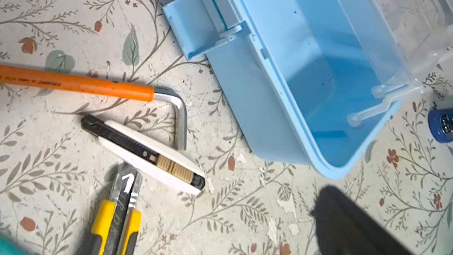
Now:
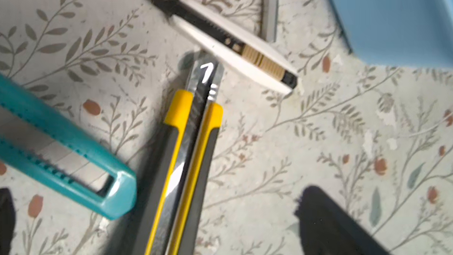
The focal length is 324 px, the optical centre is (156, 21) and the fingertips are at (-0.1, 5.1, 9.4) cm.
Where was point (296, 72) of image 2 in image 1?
[205, 174]
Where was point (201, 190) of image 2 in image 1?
out of view
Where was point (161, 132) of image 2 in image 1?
[88, 241]
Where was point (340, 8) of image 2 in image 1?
[236, 116]
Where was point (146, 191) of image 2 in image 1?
out of view
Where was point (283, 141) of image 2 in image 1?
[197, 237]
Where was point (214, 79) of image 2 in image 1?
[134, 188]
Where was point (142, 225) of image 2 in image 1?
out of view
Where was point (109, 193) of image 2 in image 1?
out of view
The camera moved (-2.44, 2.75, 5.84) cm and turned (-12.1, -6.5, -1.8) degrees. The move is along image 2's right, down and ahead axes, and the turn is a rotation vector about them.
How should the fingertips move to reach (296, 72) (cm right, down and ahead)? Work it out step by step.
Same point in image 1: (205, 174)
Lens distortion: small
Without the rotation = (205, 174) rotated by (12.1, 6.5, 1.8) degrees = (235, 101)
Parallax in x = 235 − 296 = -61 px
Pixels from centre = 235 − 156 = 79 px
Depth = (focal length × move right − pixels from centre × move ahead) / parallax = (324 × (-2.44) − 79 × 5.84) / (-61) = (-790.56 − 461.36) / (-61) = -1251.92 / (-61) = 20.5 cm
Right of the camera ≈ 8.9 cm
Down from the camera ≈ 3.0 cm
From the fingertips = (right, down, depth) − fingertips = (8.9, 3.0, 20.5) − (-0.1, 5.1, 9.4) = (9.0, -2.1, 11.1) cm
Between the fingers? no
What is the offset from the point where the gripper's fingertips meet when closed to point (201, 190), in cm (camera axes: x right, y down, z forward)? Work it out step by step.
Same point in image 1: out of view, so can't triangulate
Depth by eye ≈ 16.7 cm
Right of the camera ≈ 2.3 cm
Down from the camera ≈ 8.1 cm
From the fingertips = (right, down, depth) − fingertips = (2.3, 8.1, 16.7) − (-0.1, 5.1, 9.4) = (2.4, 3.0, 7.3) cm
Between the fingers? no
